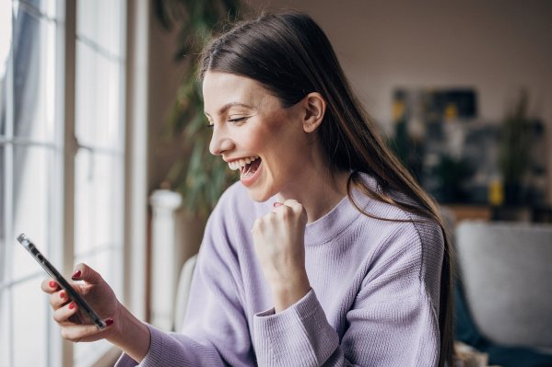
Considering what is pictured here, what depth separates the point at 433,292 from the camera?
105 cm

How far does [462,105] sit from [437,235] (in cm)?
447

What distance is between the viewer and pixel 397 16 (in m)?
5.21

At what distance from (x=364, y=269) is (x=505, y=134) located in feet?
14.9

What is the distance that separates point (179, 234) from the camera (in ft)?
10.7

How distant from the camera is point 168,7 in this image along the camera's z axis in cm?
331

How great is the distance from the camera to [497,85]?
5260 millimetres

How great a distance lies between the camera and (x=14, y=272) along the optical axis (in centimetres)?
168

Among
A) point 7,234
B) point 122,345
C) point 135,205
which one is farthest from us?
point 135,205

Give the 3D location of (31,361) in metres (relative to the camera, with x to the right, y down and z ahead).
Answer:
(-0.80, 0.59, 1.86)

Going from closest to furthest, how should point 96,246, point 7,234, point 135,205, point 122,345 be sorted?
1. point 122,345
2. point 7,234
3. point 96,246
4. point 135,205

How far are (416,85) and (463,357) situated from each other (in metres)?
4.07

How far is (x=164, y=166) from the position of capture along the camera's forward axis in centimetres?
394

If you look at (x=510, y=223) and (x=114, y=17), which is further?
(x=510, y=223)

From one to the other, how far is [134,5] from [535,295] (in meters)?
2.35

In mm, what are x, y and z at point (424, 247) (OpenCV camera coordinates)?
(275, 120, 1052)

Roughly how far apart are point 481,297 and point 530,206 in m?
3.16

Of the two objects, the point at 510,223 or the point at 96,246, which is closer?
the point at 96,246

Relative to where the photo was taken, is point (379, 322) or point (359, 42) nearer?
point (379, 322)

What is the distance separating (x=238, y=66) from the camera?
105 cm

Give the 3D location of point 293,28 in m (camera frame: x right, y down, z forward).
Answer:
(0.03, -0.30, 1.09)

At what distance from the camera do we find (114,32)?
2760 millimetres

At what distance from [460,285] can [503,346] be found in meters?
0.29
